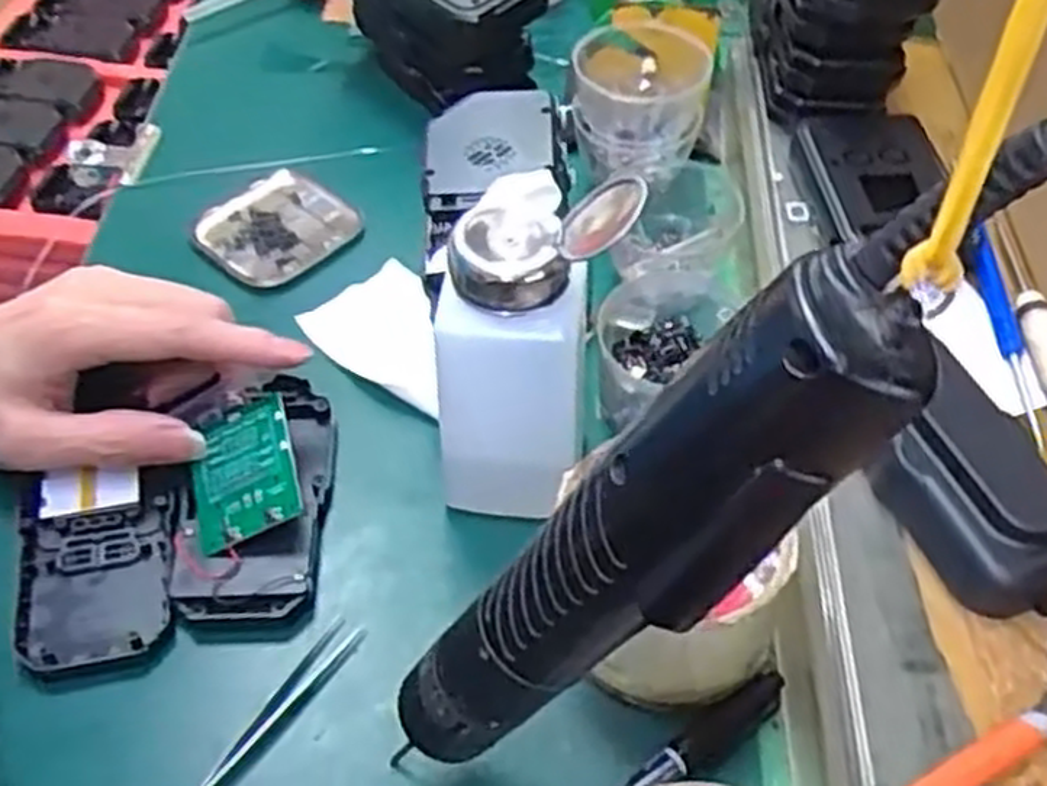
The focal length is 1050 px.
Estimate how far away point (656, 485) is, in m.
0.236
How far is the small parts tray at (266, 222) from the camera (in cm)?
52.9
